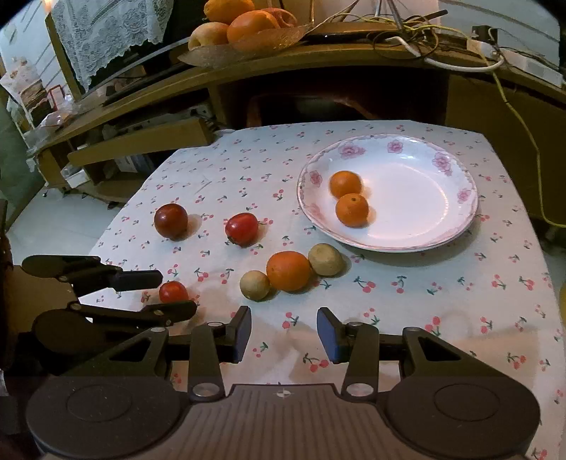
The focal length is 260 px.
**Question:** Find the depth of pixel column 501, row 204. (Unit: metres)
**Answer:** 0.214 m

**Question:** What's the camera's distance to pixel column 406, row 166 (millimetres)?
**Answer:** 268 mm

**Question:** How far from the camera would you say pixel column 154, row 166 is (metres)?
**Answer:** 0.693 m

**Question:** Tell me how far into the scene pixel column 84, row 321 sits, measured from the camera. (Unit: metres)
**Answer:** 0.119 m

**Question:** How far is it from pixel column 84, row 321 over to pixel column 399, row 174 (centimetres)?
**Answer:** 31.5 cm

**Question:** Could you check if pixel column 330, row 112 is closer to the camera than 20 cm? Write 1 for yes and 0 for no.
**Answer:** 0

